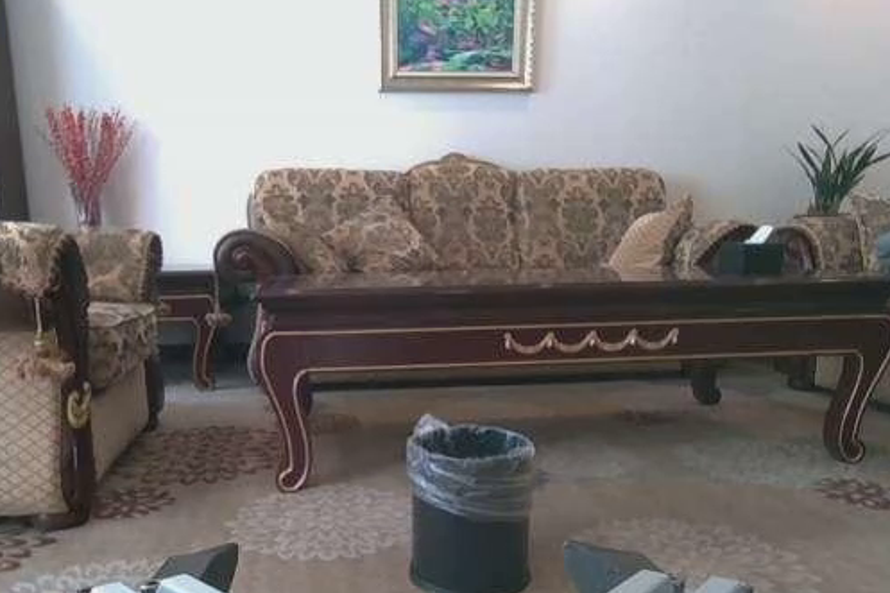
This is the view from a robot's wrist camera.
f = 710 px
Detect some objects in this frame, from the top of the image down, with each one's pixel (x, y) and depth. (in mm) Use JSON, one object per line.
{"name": "floral patterned sofa", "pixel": [455, 212], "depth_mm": 3427}
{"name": "patterned throw pillow", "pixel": [380, 239], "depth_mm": 3203}
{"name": "patterned throw pillow", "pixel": [650, 240], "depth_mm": 3127}
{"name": "patterned throw pillow", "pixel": [312, 255], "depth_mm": 2939}
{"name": "black tissue box", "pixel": [736, 258], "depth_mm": 1974}
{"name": "wooden side table", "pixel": [192, 296], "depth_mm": 2898}

